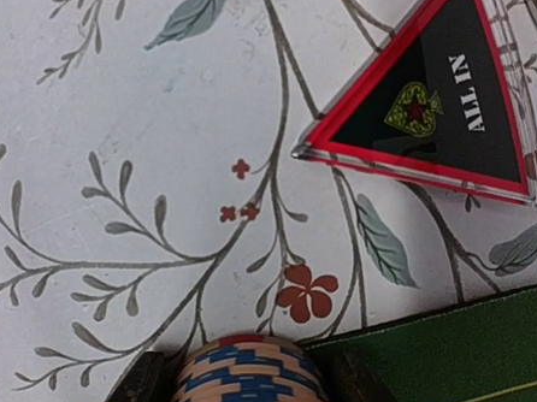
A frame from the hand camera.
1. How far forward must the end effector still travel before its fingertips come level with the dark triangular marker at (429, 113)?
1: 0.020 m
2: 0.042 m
1
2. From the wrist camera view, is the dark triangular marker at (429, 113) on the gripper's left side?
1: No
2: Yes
1
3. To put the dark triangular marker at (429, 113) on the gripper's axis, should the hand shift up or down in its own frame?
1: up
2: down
1
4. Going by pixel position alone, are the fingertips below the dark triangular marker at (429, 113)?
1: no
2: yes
2
